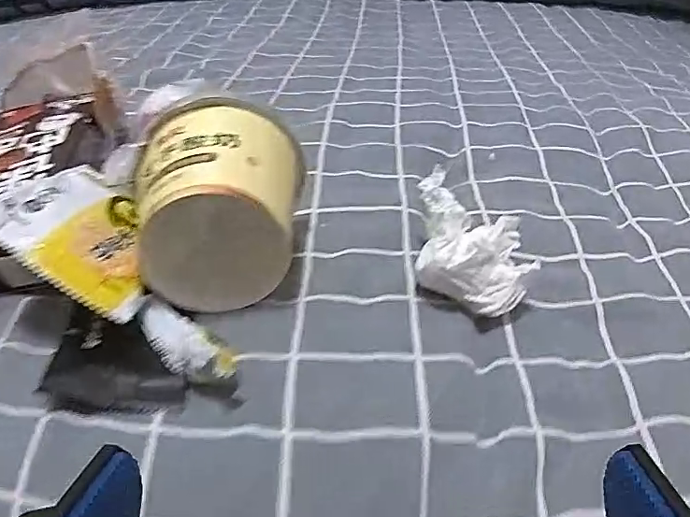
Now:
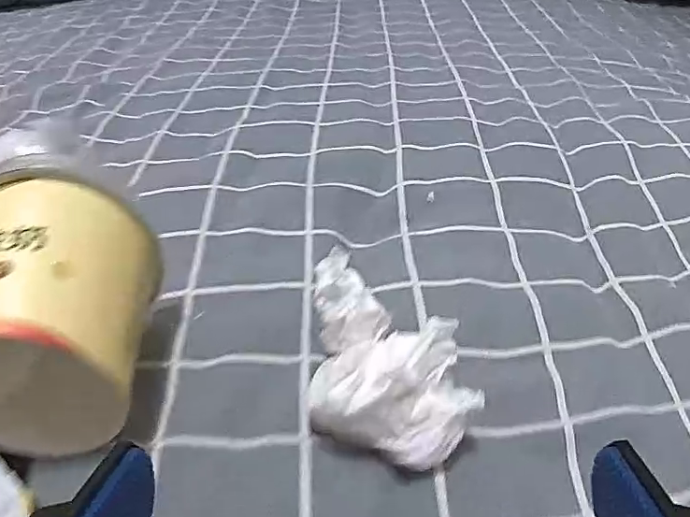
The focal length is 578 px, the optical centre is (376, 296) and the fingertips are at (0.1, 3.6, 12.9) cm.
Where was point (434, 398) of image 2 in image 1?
[504, 268]
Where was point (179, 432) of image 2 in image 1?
[318, 293]
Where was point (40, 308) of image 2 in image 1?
[242, 181]
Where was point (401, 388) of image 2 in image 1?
[484, 255]
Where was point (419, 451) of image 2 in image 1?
[494, 303]
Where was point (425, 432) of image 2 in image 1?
[499, 291]
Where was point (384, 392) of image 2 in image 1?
[473, 256]
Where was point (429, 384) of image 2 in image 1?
[501, 259]
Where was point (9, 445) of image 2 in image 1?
[180, 301]
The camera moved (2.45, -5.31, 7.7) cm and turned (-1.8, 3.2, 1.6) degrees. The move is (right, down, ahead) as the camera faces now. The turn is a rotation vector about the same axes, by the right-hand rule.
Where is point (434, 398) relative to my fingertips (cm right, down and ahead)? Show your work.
Same point in image 1: (504, 268)
Lens distortion: small
With the camera's turn undone = (504, 268) rotated by (1.8, -3.2, -1.6) degrees = (470, 247)
Disparity in y = 247 − 398 = -151 px
Pixels from centre = 247 − 296 = -49 px
Depth = (focal length × move down − pixels from centre × move ahead) / disparity = (578 × (-5.31) − (-49) × 7.7) / (-151) = (-3069.18 − (-377.3)) / (-151) = -2691.88 / (-151) = 17.8 cm
Right of the camera = (x − centre x) × depth / focal length = (434 − 376) × 17.8 / 578 = 1.8 cm
Down from the camera = (y − centre y) × depth / focal length = (398 − 296) × 17.8 / 578 = 3.1 cm
Offset = (right, down, depth) − fingertips = (1.8, 3.1, 17.8) − (0.1, 3.6, 12.9) = (1.7, -0.5, 4.9) cm
Would the fingertips close on that exact spot? no
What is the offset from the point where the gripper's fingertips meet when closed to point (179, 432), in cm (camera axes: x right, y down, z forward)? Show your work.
Same point in image 1: (318, 293)
Lens distortion: large, but it has little effect on this depth
With the camera's turn undone = (318, 293) rotated by (1.8, -3.2, -1.6) degrees = (285, 277)
Disparity in y = 277 − 432 = -155 px
Pixels from centre = 277 − 296 = -19 px
Depth = (focal length × move down − pixels from centre × move ahead) / disparity = (578 × (-5.31) − (-19) × 7.7) / (-155) = (-3069.18 − (-146.3)) / (-155) = -2922.88 / (-155) = 18.9 cm
Right of the camera ≈ -6.8 cm
Down from the camera ≈ 4.7 cm
Offset = (right, down, depth) − fingertips = (-6.8, 4.7, 18.9) − (0.1, 3.6, 12.9) = (-6.9, 1.1, 6.0) cm
Would the fingertips close on that exact spot? no
